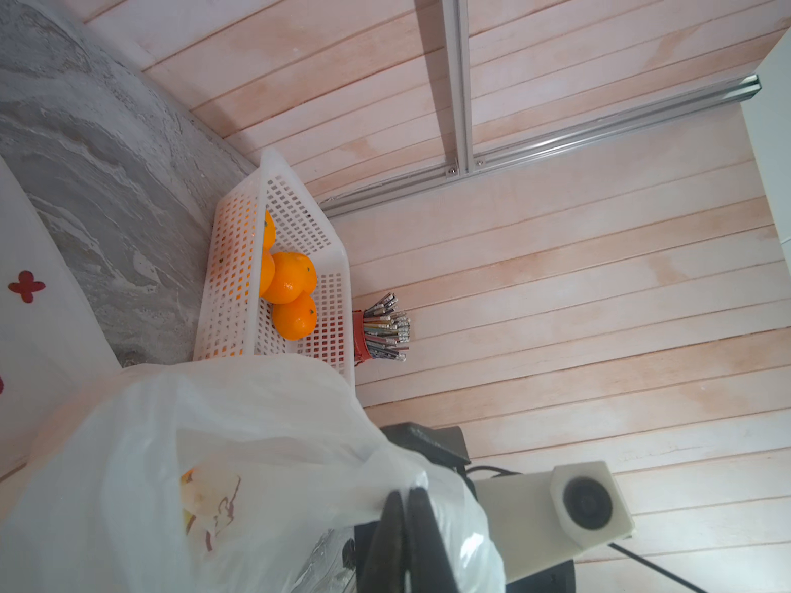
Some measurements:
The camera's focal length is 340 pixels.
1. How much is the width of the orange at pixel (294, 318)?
~6.6 centimetres
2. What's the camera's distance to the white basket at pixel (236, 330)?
~34.7 centimetres
